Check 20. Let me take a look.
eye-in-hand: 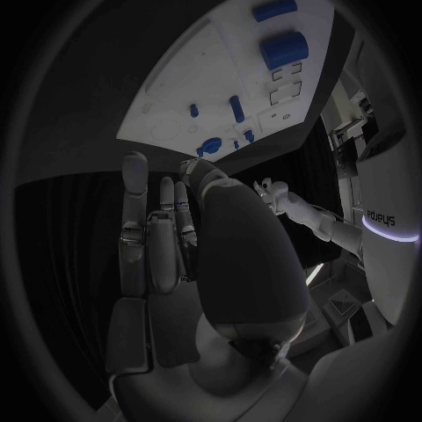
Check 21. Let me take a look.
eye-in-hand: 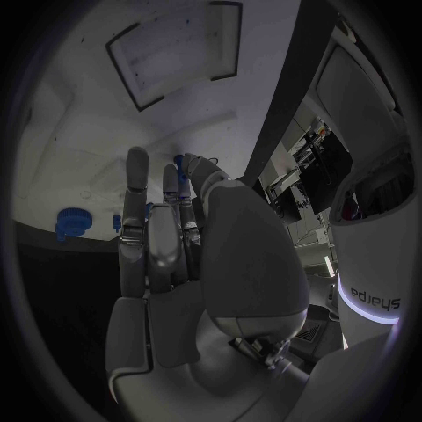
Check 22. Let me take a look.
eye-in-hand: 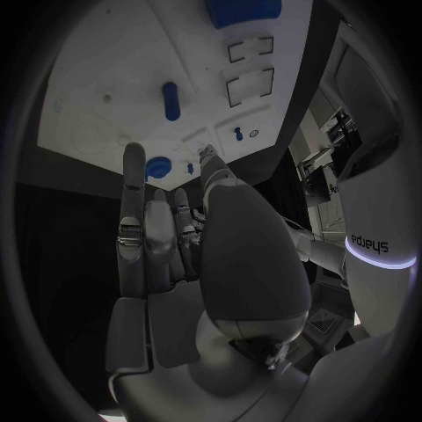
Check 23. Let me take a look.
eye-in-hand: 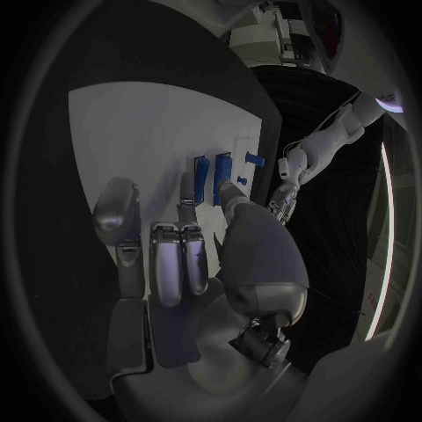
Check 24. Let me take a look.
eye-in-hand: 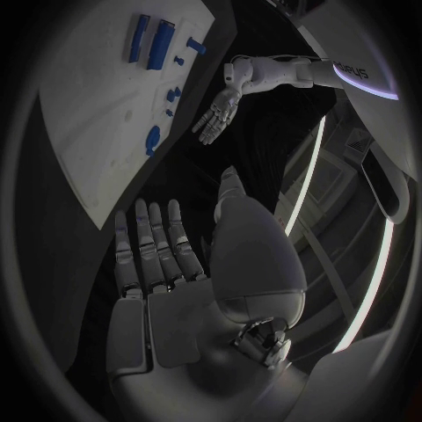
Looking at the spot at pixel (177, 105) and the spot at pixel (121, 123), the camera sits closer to the spot at pixel (121, 123).
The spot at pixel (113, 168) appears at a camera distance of 19.0 centimeters.
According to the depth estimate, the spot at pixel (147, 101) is 18.3 centimeters from the camera.
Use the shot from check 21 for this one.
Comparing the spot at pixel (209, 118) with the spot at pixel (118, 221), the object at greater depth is the spot at pixel (118, 221).
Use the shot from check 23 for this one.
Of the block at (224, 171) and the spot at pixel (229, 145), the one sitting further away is the spot at pixel (229, 145).
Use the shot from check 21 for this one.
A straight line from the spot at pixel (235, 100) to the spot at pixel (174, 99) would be 5.7 centimeters long.
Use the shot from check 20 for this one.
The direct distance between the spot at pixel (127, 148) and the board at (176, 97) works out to 15.9 centimeters.
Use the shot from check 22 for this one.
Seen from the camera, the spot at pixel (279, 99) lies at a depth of 15.7 centimeters.
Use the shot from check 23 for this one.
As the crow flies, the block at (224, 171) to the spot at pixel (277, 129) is 53.7 centimeters.
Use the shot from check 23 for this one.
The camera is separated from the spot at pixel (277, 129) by 48.6 centimeters.
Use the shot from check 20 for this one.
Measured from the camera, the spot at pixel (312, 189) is 104.4 centimeters away.
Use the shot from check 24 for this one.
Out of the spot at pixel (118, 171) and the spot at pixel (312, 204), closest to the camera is the spot at pixel (118, 171).
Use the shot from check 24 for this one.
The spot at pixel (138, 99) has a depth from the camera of 15.1 centimeters.
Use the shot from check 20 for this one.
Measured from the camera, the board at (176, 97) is 13.6 centimeters away.
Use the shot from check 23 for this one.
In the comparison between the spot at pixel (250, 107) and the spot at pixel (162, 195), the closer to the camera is the spot at pixel (162, 195).
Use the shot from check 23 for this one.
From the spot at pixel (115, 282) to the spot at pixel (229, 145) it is 24.7 centimeters.
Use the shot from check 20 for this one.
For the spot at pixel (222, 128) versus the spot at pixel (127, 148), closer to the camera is the spot at pixel (127, 148).
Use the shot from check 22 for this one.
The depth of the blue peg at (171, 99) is 9.8 centimeters.
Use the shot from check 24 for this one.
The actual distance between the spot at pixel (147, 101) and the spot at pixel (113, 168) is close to 12.8 centimeters.
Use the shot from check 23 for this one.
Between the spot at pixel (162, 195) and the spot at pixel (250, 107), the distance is 24.9 centimeters.
